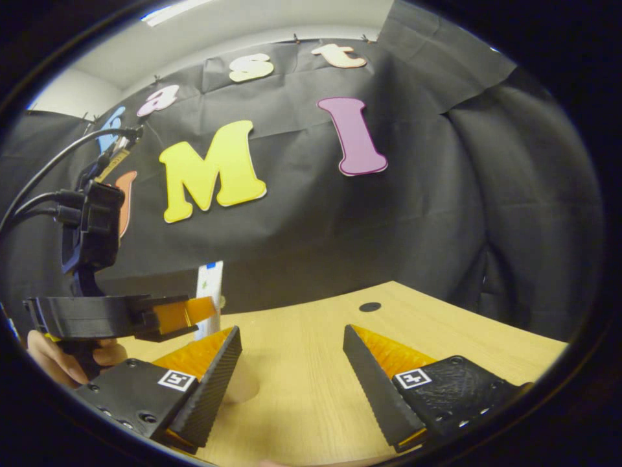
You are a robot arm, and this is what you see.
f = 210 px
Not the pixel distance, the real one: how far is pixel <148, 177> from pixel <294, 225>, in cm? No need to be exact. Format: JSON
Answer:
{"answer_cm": 57}
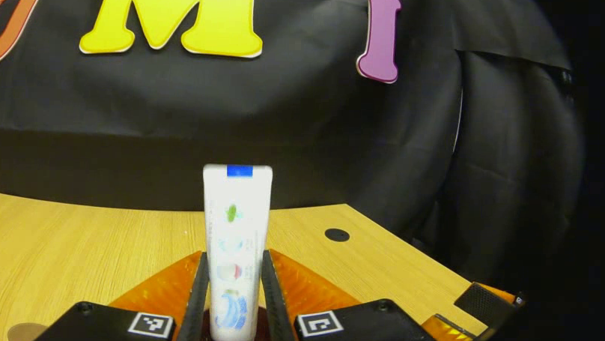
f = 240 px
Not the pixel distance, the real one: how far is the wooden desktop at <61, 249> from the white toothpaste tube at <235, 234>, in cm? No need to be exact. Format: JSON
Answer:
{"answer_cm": 31}
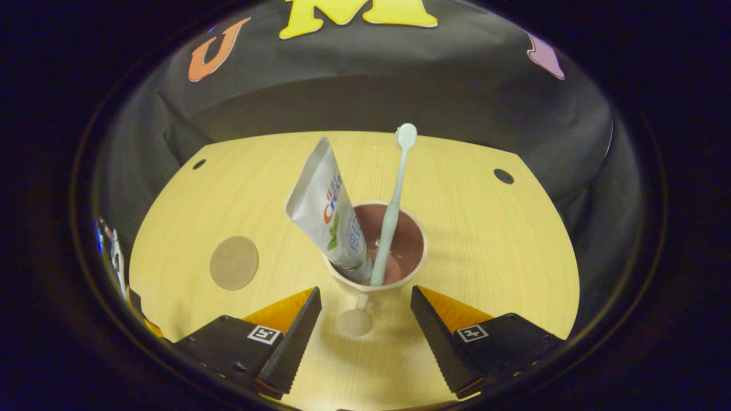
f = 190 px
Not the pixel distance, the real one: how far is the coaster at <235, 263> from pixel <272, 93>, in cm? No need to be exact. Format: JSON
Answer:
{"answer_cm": 44}
